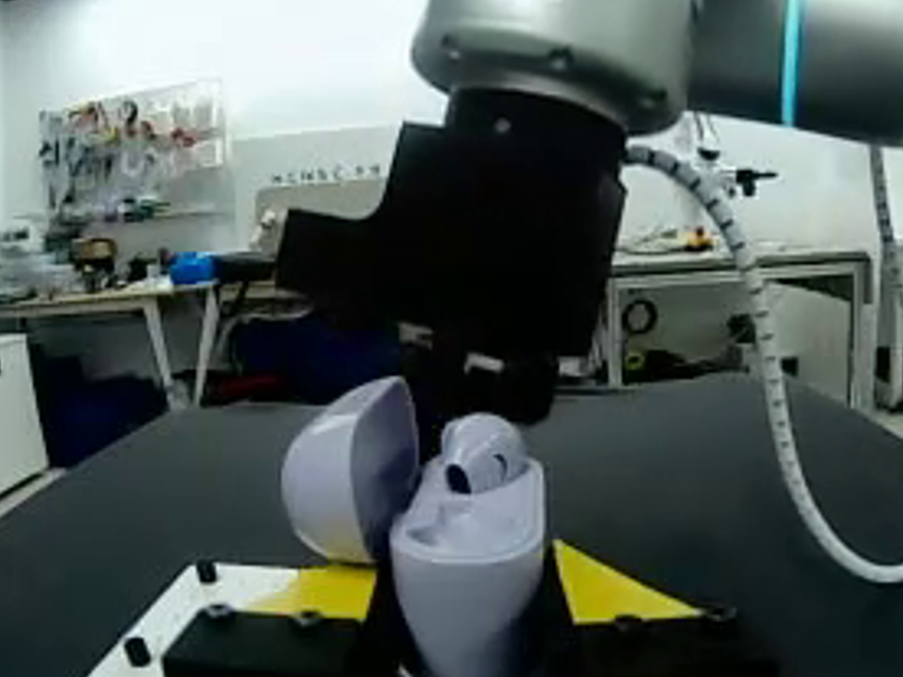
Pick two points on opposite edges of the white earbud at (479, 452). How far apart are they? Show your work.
Real size ≈ 1.4 cm
Edges: (443, 457), (520, 447)
Size in the image = √((520 − 443)² + (457 − 447)²) = 78 px
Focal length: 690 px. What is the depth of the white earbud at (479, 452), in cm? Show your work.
Distance from the camera = focal length × real size / size in the image = 690 × 1.4 / 78 = 12.4 cm
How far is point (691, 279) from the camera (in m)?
2.235
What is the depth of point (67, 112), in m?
3.148
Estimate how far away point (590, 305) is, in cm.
22.2
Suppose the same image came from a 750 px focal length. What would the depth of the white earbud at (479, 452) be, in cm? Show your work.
Distance from the camera = focal length × real size / size in the image = 750 × 1.4 / 78 = 13.5 cm
